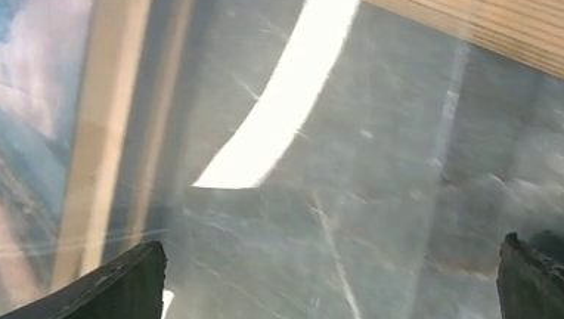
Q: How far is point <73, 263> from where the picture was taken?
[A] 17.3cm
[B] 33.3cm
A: B
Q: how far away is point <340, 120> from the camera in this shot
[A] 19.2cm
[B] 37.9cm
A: A
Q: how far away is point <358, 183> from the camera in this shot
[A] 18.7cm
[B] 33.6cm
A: A
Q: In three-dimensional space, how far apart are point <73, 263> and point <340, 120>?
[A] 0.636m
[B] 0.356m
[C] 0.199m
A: C
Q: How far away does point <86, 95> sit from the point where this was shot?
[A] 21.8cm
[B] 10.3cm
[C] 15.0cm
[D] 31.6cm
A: D
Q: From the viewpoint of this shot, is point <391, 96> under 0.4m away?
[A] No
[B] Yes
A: B
